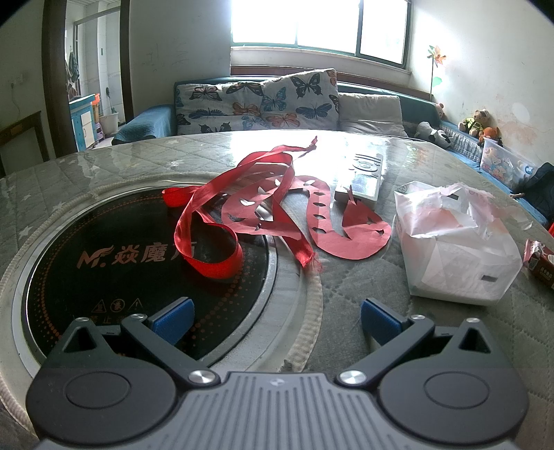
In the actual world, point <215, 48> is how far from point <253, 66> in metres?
Approx. 0.41 m
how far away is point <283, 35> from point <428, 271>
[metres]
Approx. 2.67 m
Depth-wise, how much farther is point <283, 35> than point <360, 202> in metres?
Approx. 1.68 m
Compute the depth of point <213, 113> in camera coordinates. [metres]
Approx. 1.40 m
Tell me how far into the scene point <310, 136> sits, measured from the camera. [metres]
Approx. 0.43 m
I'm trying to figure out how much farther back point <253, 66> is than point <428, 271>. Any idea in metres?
Approx. 1.57 m
